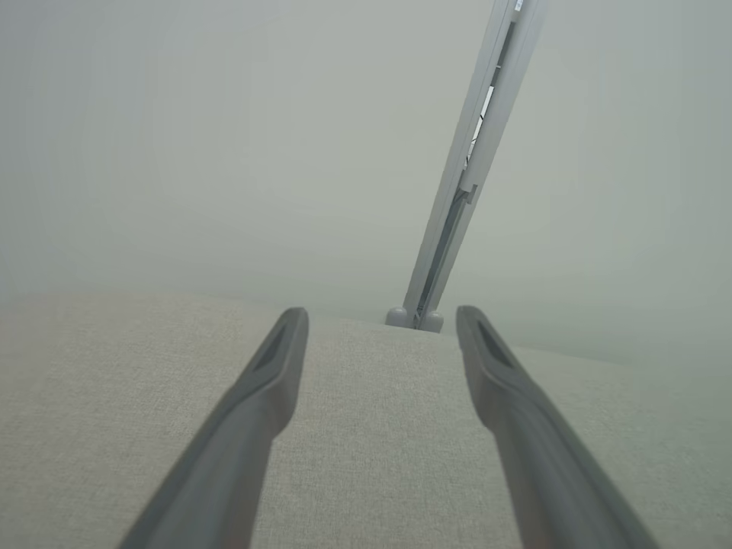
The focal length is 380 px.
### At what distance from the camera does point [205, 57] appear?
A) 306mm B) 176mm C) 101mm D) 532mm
D

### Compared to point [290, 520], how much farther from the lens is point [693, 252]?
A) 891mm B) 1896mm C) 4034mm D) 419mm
D

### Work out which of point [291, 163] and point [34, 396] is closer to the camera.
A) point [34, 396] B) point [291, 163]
A

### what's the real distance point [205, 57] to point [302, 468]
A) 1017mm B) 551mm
B

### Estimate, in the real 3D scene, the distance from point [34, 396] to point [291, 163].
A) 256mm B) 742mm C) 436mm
C

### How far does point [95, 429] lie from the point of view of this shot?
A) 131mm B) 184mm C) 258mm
C

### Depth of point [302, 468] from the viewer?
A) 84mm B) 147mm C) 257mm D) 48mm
C

